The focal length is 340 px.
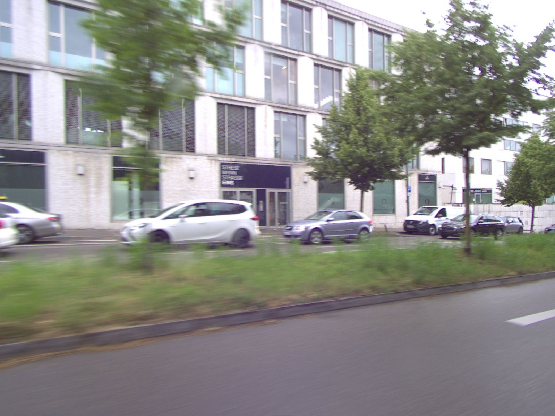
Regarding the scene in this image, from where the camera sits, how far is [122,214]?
64.8ft

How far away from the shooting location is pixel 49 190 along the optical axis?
1794 centimetres

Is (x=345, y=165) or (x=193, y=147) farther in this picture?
(x=193, y=147)

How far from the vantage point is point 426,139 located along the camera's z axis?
10.5m

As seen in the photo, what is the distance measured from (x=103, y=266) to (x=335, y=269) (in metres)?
4.00

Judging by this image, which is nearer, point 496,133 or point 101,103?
point 101,103

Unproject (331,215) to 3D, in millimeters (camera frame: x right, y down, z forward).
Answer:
(2255, 297, 14256)

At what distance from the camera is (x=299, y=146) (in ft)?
96.0

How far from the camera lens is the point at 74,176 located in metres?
18.5

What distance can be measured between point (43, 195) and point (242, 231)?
1243cm

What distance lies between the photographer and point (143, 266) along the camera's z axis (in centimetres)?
598

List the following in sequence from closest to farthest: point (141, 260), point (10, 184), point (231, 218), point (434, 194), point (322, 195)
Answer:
point (141, 260) < point (231, 218) < point (10, 184) < point (434, 194) < point (322, 195)

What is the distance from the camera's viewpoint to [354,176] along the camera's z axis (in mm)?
20429

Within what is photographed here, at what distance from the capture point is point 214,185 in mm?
22095

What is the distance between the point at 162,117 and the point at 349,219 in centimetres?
1042

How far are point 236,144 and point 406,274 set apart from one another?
60.1ft

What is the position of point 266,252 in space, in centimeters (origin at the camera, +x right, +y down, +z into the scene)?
(-25, 96, 771)

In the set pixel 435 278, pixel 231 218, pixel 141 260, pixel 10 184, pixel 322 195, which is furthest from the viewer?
pixel 322 195

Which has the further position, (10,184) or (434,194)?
(434,194)

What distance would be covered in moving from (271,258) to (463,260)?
444 centimetres

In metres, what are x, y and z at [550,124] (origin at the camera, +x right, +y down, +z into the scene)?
(10.71, -3.14, 13.23)

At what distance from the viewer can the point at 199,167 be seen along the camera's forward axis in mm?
21633

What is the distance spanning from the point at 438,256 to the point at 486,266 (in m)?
1.23
